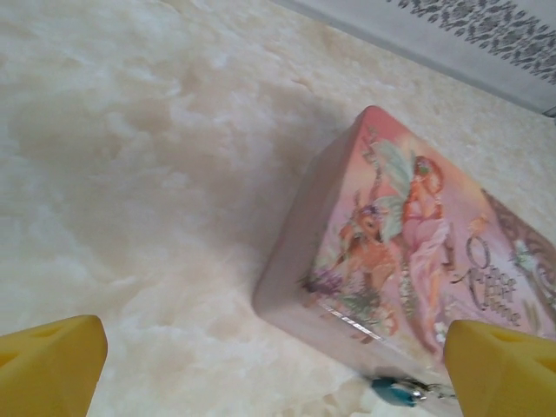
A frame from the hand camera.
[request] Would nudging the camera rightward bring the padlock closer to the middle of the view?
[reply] yes
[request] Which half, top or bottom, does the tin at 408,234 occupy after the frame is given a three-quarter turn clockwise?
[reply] top
